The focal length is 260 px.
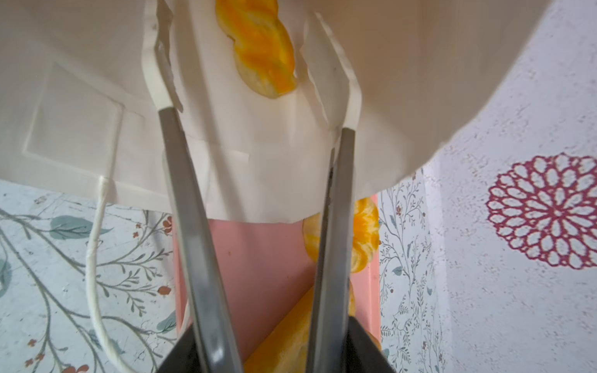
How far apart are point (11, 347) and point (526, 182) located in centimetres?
61.2

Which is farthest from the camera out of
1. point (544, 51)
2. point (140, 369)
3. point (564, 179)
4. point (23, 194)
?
point (564, 179)

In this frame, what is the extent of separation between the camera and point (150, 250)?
184 mm

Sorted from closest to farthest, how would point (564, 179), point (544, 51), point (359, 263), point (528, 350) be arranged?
point (359, 263), point (544, 51), point (564, 179), point (528, 350)

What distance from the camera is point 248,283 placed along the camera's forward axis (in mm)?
237

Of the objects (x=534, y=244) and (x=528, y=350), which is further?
(x=528, y=350)

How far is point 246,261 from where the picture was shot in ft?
0.77

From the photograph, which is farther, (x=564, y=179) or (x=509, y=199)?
(x=509, y=199)

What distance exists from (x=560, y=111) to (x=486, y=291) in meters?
0.32

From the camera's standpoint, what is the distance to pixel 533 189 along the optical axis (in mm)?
439

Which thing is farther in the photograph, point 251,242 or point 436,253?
point 436,253

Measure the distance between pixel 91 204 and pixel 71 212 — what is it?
0.01 metres

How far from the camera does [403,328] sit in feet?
1.49

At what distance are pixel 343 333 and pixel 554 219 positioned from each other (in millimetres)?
519

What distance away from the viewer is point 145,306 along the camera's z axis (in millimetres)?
183

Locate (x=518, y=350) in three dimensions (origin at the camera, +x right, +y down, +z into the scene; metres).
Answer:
(0.405, 0.285, 0.525)

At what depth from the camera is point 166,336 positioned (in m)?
0.19

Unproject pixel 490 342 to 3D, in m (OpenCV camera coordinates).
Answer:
(0.378, 0.290, 0.555)

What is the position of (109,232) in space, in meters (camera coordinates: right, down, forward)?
(-0.129, 0.029, 0.166)

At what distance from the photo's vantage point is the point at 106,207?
6.44 inches

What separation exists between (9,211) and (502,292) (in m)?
0.68

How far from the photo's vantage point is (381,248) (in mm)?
404
